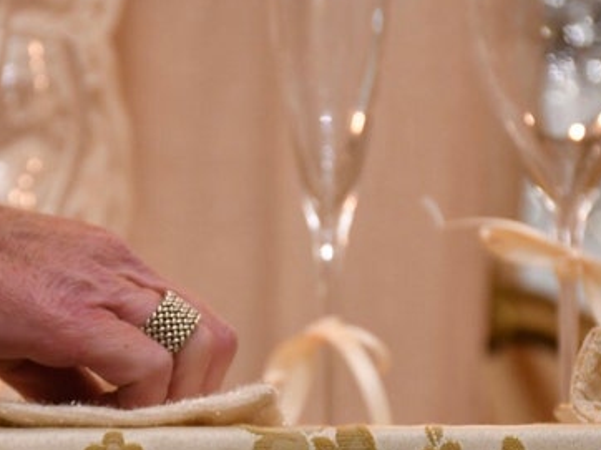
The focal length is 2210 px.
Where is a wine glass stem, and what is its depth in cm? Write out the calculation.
Position in the image: (570, 291)
Opposite edges: (565, 401), (575, 203)
Size in the image = √((575 − 565)² + (401 − 203)²) = 198 px
Actual size ≈ 7.6 cm
Depth = focal length × actual size / size in the image = 2210 × 7.6 / 198 = 84.8 cm
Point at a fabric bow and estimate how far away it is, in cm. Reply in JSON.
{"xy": [570, 266], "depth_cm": 83.0}
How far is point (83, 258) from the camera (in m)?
0.701
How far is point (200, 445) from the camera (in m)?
0.610
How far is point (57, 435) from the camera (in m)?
0.610
